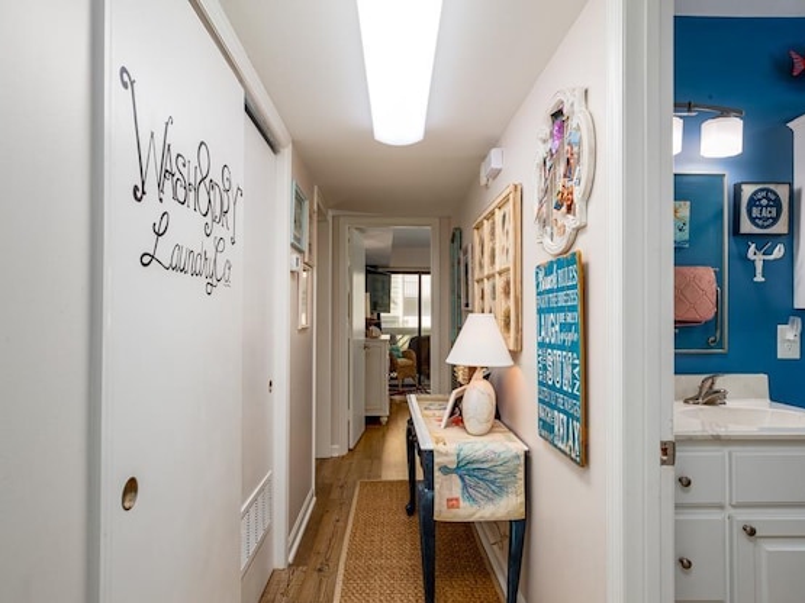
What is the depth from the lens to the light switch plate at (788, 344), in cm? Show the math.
Edge pixels: (788, 324), (788, 360)
Real span across the line of sight ≈ 15.2 cm
Span in the image = 360 − 324 = 36 px
Focal length ≈ 450 px
Distance from the camera = focal length × real span / span in the image = 450 × 15.2 / 36 = 190.0 cm
